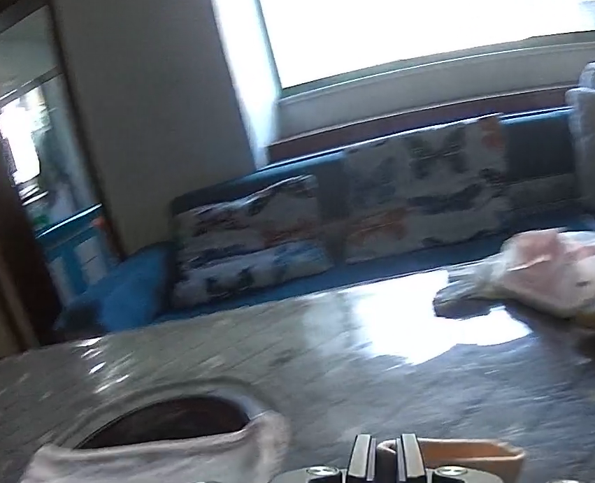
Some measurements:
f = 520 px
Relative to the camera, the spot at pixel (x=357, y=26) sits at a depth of 104.7 in.
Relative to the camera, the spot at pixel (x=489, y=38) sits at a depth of 98.8 in.
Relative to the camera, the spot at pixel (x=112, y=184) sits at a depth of 93.6 in.
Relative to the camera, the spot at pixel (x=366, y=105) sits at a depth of 101.8 in.
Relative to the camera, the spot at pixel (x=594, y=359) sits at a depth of 14.7 in.
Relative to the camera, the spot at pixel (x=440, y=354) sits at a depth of 18.4 in.
